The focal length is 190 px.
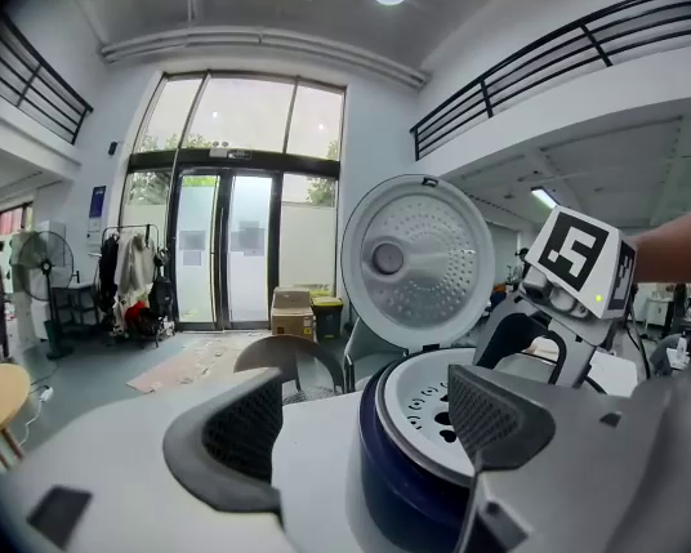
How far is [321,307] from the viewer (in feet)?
10.031

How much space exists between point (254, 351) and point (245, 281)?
2500 millimetres

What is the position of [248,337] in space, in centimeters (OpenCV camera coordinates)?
(-164.1, 100.6, 311.1)

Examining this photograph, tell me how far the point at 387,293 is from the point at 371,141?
4.205 meters

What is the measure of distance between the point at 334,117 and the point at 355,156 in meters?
1.143

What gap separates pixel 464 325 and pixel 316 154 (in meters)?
4.090

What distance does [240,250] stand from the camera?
328.9 centimetres

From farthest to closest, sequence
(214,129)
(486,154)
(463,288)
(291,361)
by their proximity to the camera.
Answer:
(214,129), (486,154), (291,361), (463,288)

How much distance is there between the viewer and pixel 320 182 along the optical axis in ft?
11.794

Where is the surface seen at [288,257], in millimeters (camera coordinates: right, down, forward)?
(-1041, -348, 3532)

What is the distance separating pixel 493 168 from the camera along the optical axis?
8.586 feet

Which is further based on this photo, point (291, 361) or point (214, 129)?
point (214, 129)

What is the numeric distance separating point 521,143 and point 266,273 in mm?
4192

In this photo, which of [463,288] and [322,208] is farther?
[322,208]

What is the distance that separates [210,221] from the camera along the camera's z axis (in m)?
3.099

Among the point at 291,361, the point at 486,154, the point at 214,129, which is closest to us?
the point at 291,361

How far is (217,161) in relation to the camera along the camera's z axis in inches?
115.89

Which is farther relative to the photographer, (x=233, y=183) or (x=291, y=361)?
(x=233, y=183)

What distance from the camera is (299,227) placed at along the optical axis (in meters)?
3.554

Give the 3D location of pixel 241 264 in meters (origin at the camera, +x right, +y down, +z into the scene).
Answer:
(-1.827, -0.200, 3.313)

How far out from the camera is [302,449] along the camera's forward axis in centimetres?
39.6

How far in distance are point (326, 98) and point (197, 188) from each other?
320.7cm

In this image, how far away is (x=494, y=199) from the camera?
404.2cm
